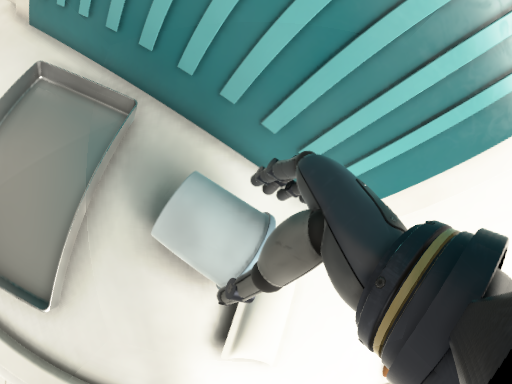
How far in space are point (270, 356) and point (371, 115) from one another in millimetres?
368

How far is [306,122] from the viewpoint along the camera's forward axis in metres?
0.30

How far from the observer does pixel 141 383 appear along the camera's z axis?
0.548 ft

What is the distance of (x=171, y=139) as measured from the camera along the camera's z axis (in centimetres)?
32.4

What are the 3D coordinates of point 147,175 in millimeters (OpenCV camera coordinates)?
(-155, -24, 282)

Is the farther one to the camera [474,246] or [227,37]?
[227,37]

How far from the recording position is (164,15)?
0.20m

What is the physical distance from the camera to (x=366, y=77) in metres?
0.22

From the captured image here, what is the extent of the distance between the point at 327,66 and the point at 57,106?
1.290 ft

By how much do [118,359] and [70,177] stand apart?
0.24m

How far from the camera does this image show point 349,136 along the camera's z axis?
0.29 meters

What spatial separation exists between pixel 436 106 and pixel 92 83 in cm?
49.4

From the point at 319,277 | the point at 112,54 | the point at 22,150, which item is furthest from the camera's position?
the point at 319,277

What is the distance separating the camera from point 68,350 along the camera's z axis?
13.4 centimetres

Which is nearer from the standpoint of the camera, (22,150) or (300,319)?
(22,150)

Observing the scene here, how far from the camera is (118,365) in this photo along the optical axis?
0.16 meters

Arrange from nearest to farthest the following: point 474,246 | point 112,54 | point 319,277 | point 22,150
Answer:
1. point 474,246
2. point 22,150
3. point 112,54
4. point 319,277

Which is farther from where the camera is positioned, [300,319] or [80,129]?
[300,319]

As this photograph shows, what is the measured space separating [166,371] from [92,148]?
0.32 meters

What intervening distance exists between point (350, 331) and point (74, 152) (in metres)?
0.63

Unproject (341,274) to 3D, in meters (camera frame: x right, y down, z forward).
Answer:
(0.033, 0.032, 0.075)

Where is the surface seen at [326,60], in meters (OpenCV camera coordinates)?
(0.085, -0.159, 0.219)

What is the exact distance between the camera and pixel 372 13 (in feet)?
0.50
